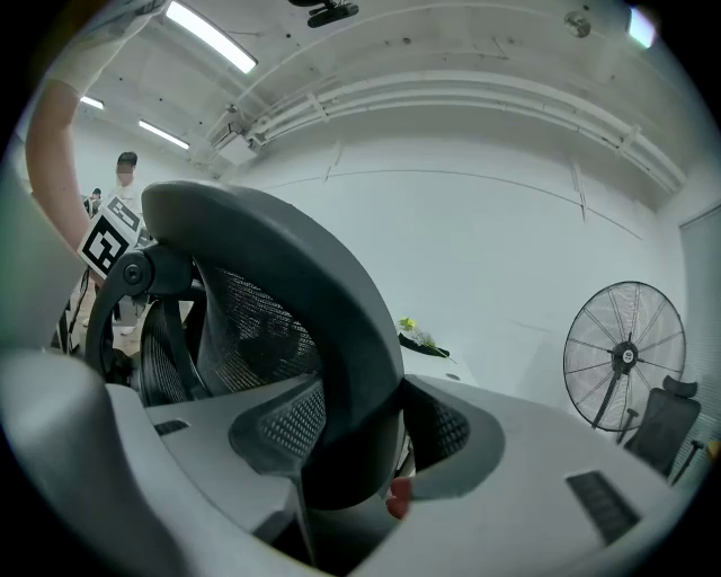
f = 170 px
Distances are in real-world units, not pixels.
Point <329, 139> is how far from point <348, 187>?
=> Taking depth into account, point <348, 187> and point <329, 139> are 3.9ft apart.
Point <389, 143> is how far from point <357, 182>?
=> Taking depth into account, point <357, 182> and point <389, 143> are 2.1ft apart.
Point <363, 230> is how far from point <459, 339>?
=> Taking depth into account, point <459, 339> and point <363, 230> are 3.9ft apart.
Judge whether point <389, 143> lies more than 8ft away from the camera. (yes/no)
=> no
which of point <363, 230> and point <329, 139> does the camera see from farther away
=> Ranking point <363, 230> and point <329, 139> by depth, the farther comes out as point <329, 139>.
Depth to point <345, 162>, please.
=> The distance between the camera and point <345, 162> comes out to 5.8ft.
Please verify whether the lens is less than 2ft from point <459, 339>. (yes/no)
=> no
